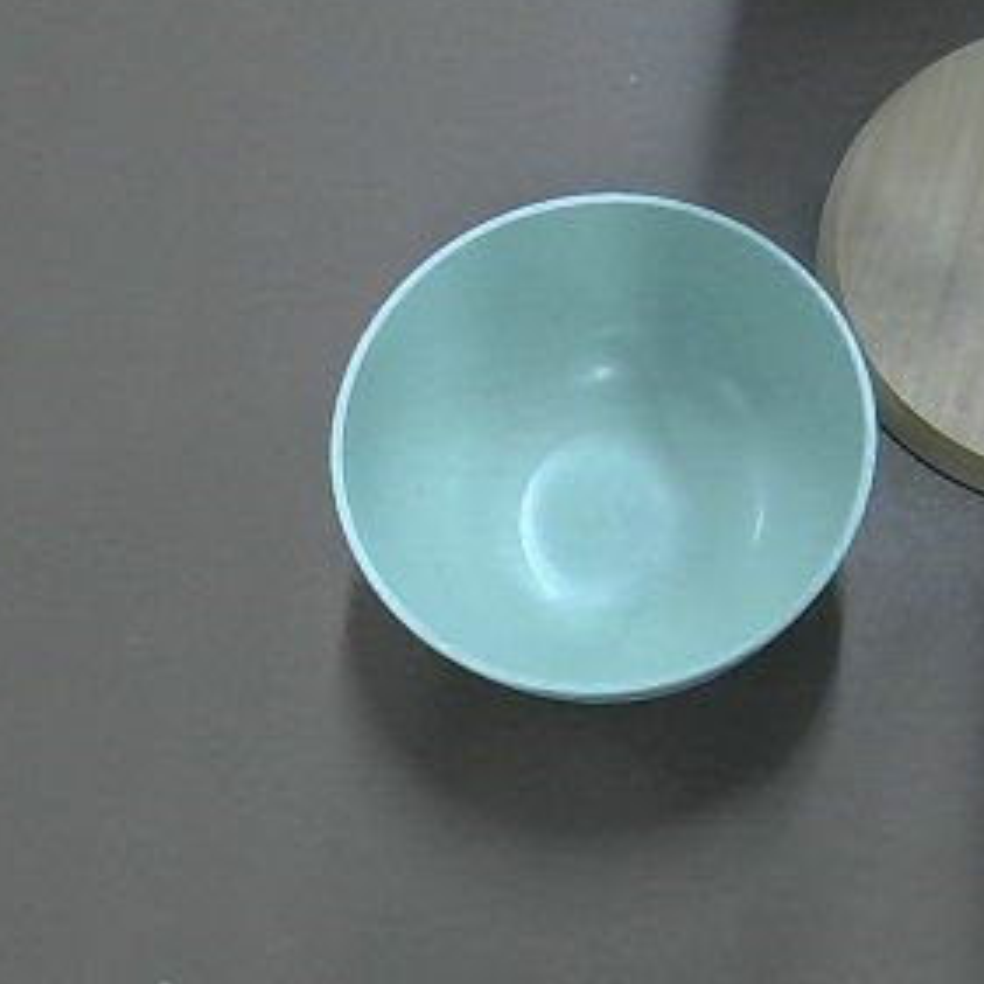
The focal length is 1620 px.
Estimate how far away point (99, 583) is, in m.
0.454
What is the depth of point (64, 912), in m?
0.429
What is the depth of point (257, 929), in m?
0.425
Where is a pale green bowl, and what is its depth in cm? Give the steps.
Pixel: (611, 442)
Edge pixels: (415, 632), (789, 259)
Span in the image = √((789 − 415)² + (632 − 259)²) = 528 px
Physical span ≈ 13.1 cm
Depth = focal length × physical span ÷ span in the image = 1620 × 13.1 ÷ 528 = 40.2 cm
